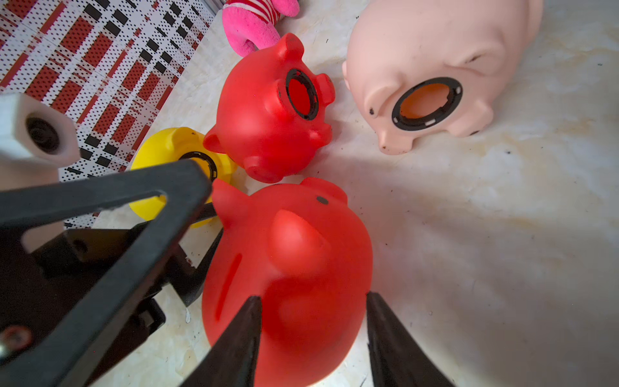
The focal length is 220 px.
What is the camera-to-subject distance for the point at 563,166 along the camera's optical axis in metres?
0.145

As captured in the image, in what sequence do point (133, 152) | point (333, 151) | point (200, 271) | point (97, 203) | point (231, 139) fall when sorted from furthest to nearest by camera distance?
1. point (133, 152)
2. point (333, 151)
3. point (231, 139)
4. point (200, 271)
5. point (97, 203)

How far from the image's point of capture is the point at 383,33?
137 mm

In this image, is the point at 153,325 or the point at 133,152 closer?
the point at 153,325

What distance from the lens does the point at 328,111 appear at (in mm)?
262

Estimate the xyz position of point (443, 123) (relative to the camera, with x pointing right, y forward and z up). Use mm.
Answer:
(100, 165, 47)

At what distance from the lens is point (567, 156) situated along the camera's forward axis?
14.6cm

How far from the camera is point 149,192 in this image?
81 millimetres

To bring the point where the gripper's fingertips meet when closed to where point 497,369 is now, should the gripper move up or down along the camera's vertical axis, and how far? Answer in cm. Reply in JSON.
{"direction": "down", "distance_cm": 4.7}

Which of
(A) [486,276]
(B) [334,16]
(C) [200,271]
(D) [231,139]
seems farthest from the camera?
(B) [334,16]

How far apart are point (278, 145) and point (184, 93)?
0.446 meters

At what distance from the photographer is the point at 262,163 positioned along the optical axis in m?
0.195

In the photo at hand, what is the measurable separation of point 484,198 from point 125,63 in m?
0.729

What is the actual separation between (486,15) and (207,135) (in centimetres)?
22.3

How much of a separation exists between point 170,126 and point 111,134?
0.588 feet

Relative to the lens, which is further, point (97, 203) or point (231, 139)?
point (231, 139)

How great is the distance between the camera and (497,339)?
5.15 inches

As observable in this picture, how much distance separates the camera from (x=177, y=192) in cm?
8.4

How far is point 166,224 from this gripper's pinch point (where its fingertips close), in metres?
0.068

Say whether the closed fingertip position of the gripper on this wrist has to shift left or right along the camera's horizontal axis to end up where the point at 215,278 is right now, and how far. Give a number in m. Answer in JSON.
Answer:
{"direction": "left", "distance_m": 0.051}

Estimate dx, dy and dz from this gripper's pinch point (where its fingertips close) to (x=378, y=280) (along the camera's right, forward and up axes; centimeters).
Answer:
(5.3, 7.8, -1.6)

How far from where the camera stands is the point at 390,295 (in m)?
0.165

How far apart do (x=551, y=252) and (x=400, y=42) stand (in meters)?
0.153

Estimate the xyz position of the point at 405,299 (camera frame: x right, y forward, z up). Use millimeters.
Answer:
(70, 160, -75)

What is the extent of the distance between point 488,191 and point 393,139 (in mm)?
77

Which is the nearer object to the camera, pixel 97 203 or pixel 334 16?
pixel 97 203

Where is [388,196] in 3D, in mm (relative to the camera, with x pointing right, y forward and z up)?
(69, 193, -5)
